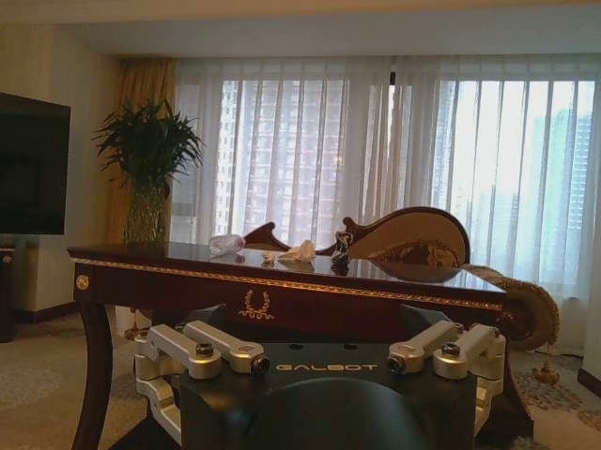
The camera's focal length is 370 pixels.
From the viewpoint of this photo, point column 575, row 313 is 280.6 cm away.
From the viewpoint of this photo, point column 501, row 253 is 290.5 cm away.
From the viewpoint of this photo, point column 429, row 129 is 303.0 cm away.
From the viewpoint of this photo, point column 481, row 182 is 293.9 cm away.
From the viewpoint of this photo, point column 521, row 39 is 242.8 cm away.
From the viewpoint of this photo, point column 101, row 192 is 330.6 cm away.
